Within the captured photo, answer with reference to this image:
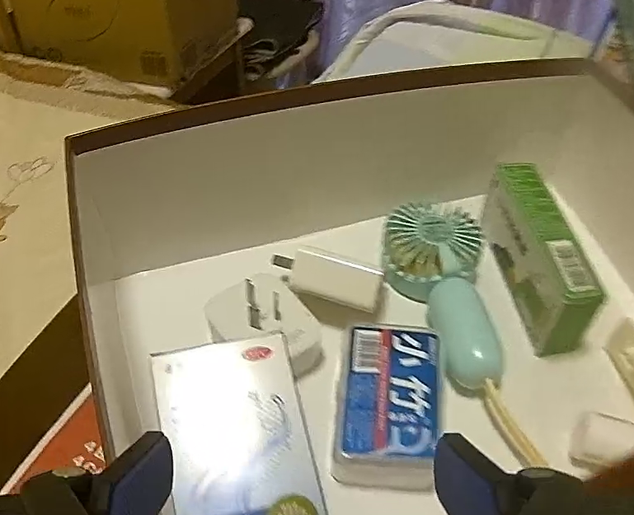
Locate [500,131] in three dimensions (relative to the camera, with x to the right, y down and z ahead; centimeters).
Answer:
(12.5, -8.7, 40.4)

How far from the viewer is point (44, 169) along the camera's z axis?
2.924 ft

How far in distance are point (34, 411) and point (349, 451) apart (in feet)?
1.042

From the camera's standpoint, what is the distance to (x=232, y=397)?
0.879ft

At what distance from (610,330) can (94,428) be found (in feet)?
1.069

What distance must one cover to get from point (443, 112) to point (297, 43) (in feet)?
4.004

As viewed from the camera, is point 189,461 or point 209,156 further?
point 209,156

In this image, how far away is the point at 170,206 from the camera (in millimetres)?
357

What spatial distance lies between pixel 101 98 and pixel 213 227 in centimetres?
76.0

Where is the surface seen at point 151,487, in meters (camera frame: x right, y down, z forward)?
(-0.036, 0.049, 0.123)

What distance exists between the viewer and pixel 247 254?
0.403 metres

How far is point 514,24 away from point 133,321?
52.3 cm

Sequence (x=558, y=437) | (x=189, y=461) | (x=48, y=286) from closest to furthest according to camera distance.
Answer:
(x=189, y=461) → (x=558, y=437) → (x=48, y=286)

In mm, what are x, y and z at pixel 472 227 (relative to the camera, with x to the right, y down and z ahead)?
(99, -20, 384)

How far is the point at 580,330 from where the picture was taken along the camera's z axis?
34.2 centimetres

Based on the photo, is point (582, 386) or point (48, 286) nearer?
point (582, 386)

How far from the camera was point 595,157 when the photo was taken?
40.3cm

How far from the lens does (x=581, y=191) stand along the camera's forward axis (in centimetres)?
42.8

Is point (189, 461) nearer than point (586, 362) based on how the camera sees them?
Yes

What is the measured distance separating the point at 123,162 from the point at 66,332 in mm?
268

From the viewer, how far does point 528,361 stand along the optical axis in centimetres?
35.6

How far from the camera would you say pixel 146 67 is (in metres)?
1.098

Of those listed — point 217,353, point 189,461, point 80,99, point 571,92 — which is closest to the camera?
point 189,461
